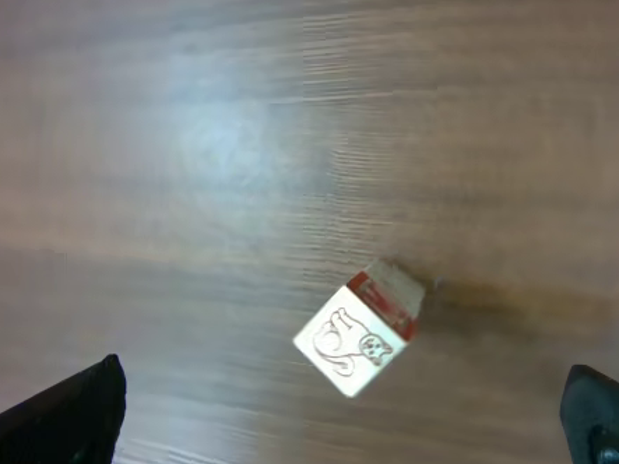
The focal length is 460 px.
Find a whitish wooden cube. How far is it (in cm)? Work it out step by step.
Location: (358, 331)
Opposite edges: (335, 293), (396, 354)
Size in pixels = √((396 - 335)² + (354 - 293)²) = 86 px
Physical size ≈ 3.0 cm
Distance = focal length × physical size / size in pixels = 460 × 3.0 / 86 = 16.0 cm
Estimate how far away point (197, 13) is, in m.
0.268
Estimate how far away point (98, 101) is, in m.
0.289
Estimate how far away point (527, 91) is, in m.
0.226
